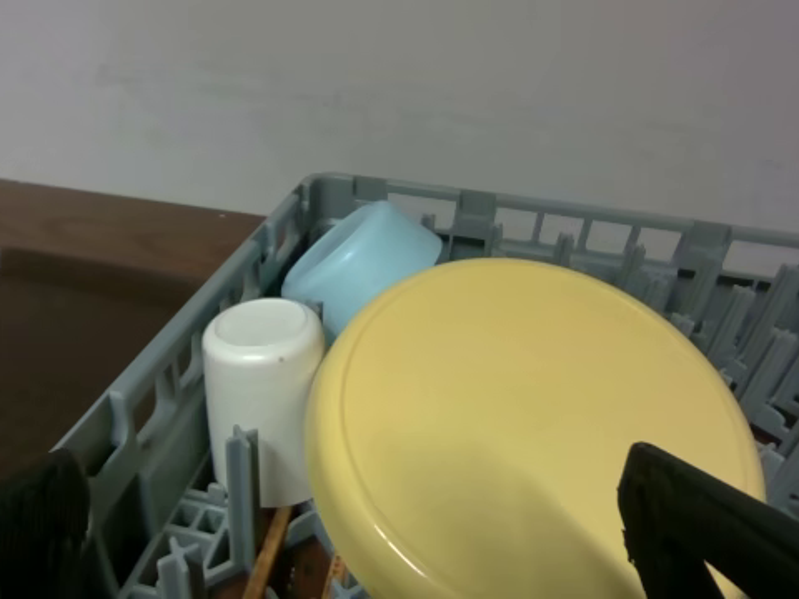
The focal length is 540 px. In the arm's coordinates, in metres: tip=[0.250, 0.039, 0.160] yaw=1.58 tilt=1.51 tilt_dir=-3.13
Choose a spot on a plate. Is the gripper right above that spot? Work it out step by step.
Plate: pixel (531, 425)
Where the gripper would land: below the picture
Offset right in the picture ≈ 0.075 m
Offset up in the picture ≈ 0.095 m
Picture right, in the arm's axes = (cos(yaw), sin(yaw)) = (cos(1.58), sin(1.58)) = (-0.009, 1.000)
Picture up, in the arm's axes = (-sin(yaw), cos(yaw)) = (-1.000, -0.009)
Move = offset right × picture right + offset up × picture up = 0.075 × (-0.009, 1.000) + 0.095 × (-1.000, -0.009) = (-0.096, 0.074) m
Goal = tip + move = (0.250, 0.039) + (-0.096, 0.074) = (0.154, 0.113) m
Length of the move = √((-0.096)² + 0.074²) = 0.121 m
Lined up (within 0.02 m)? 0.121 ≥ 0.02, so no
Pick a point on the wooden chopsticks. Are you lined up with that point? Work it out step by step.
Wooden chopsticks: pixel (262, 558)
Where the gripper would land: below the picture
Offset right in the picture ≈ -0.033 m
Offset up in the picture ≈ 0.094 m
Picture right, in the arm's axes = (cos(yaw), sin(yaw)) = (cos(1.58), sin(1.58)) = (-0.009, 1.000)
Picture up, in the arm's axes = (-sin(yaw), cos(yaw)) = (-1.000, -0.009)
Move = offset right × picture right + offset up × picture up = -0.033 × (-0.009, 1.000) + 0.094 × (-1.000, -0.009) = (-0.094, -0.034) m
Goal = tip + move = (0.250, 0.039) + (-0.094, -0.034) = (0.156, 0.005) m
Length of the move = √((-0.094)² + (-0.034)²) = 0.100 m
Lined up (within 0.02 m)? 0.100 ≥ 0.02, so no
